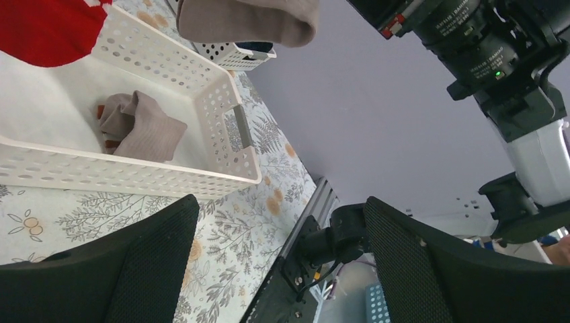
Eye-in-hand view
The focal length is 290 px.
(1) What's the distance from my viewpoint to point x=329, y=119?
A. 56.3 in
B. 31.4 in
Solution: B. 31.4 in
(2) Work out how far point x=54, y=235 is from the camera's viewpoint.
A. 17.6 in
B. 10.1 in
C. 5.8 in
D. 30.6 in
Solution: B. 10.1 in
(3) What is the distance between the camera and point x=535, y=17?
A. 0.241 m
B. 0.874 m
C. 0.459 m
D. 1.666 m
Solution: A. 0.241 m
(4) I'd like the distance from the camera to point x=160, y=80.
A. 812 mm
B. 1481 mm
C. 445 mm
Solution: C. 445 mm
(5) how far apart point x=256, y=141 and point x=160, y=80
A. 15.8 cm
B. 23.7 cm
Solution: B. 23.7 cm
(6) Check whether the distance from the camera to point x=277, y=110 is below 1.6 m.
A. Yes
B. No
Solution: A. Yes
